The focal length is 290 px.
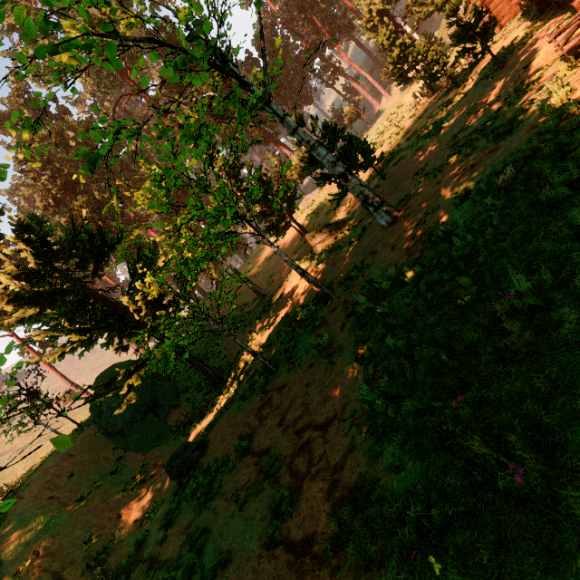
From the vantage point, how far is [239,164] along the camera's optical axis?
21953 millimetres

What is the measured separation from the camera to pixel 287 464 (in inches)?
241

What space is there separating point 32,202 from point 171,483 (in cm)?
6073

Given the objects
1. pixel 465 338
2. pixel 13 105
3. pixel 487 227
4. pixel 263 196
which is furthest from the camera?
pixel 13 105

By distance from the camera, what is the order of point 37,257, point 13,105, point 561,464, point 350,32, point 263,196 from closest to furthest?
point 561,464 < point 37,257 < point 263,196 < point 13,105 < point 350,32

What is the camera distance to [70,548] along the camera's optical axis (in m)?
10.5

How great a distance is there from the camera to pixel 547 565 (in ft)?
6.92

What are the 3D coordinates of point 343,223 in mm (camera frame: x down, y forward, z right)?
(-4167, 18141, 3316)

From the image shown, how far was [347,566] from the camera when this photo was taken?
337 cm

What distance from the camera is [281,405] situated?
8.18m

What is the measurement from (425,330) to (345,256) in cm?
726

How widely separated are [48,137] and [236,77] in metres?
44.7

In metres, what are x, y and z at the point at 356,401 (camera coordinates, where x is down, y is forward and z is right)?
(2.19, 5.66, 1.30)

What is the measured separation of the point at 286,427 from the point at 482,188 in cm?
731

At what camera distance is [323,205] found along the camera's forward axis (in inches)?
1252

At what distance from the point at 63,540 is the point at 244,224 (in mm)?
13380

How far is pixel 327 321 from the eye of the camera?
9.49m

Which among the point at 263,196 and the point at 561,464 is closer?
the point at 561,464

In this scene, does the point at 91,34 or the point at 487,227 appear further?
the point at 91,34

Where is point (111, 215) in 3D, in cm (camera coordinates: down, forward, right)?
(-816, 3166, -1954)

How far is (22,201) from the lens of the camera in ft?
156

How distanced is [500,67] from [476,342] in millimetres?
15699

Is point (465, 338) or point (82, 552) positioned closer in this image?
point (465, 338)
